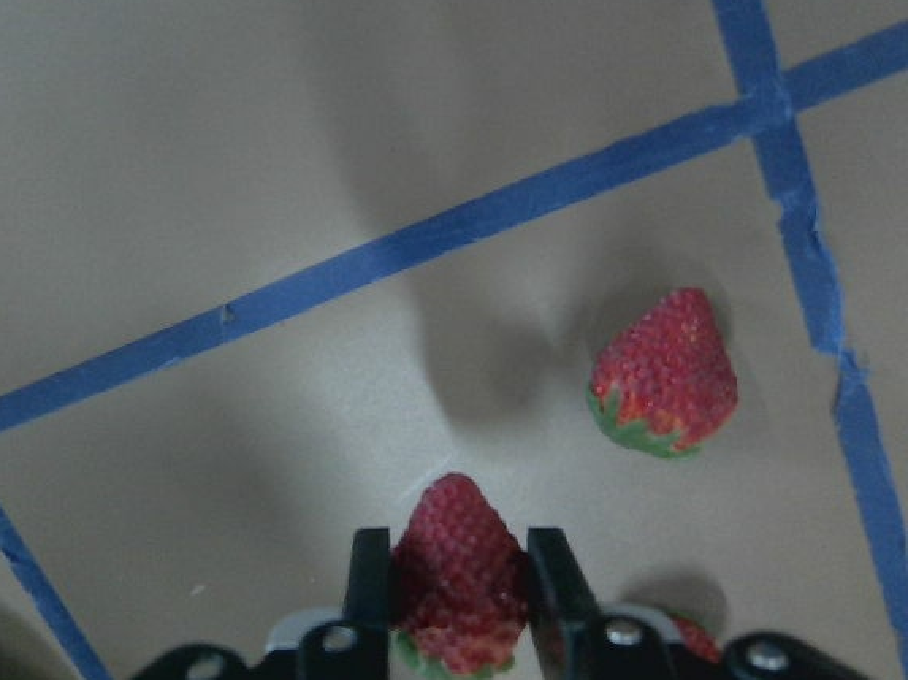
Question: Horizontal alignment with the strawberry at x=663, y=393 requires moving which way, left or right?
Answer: Right.

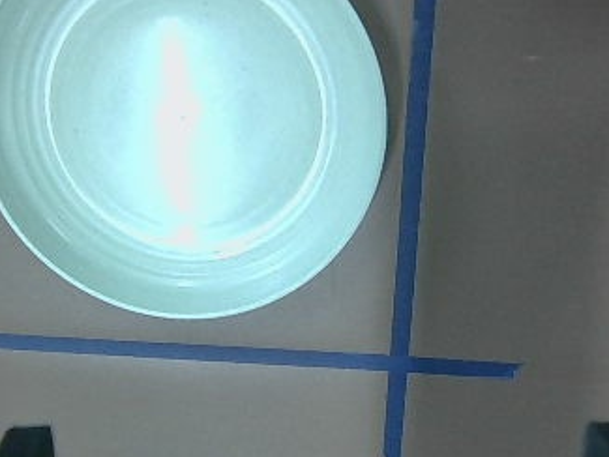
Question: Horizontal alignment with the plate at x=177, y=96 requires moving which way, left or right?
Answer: Left.

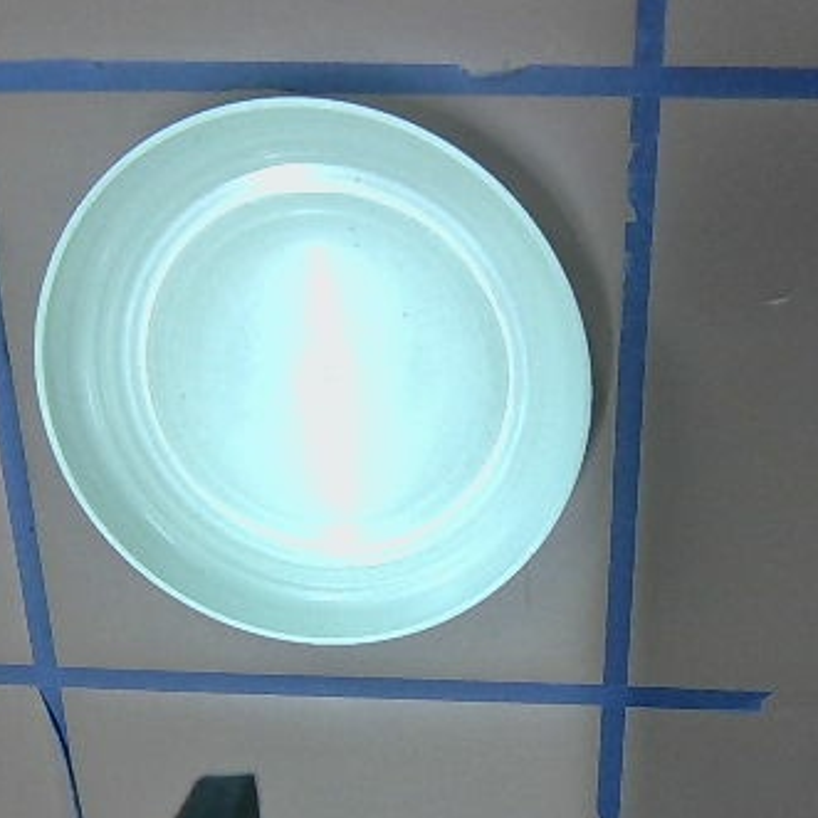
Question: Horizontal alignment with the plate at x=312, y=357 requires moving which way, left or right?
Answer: Left.

